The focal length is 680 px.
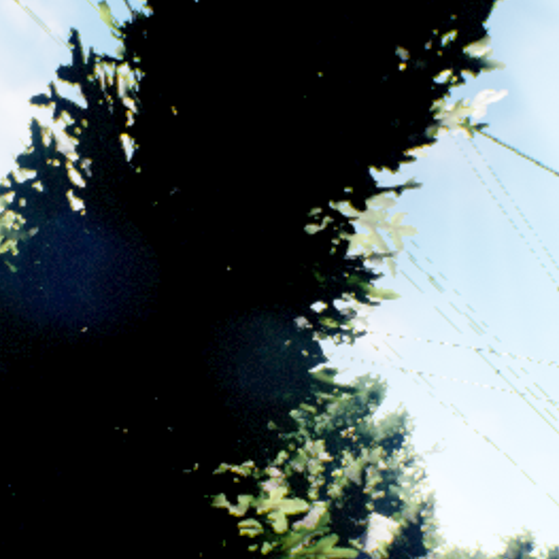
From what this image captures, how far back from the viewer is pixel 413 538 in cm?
4123

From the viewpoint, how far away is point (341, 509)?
120 ft

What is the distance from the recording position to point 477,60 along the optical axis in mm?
6302

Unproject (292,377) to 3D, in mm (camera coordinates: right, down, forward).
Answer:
(57, 717, 4886)

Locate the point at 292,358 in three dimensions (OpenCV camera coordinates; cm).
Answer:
(5, 57, 482)

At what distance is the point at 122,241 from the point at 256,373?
4.55 ft

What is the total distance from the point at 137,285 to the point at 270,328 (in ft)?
3.53

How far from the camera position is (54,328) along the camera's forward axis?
5.14 meters

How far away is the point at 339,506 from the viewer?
37.8 meters

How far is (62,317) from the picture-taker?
5545 mm

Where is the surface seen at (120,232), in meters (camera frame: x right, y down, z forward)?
(-1.17, -0.32, 4.81)

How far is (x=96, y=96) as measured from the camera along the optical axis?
18.4 feet

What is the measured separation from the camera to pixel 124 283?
4843 millimetres

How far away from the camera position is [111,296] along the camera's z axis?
17.4 ft
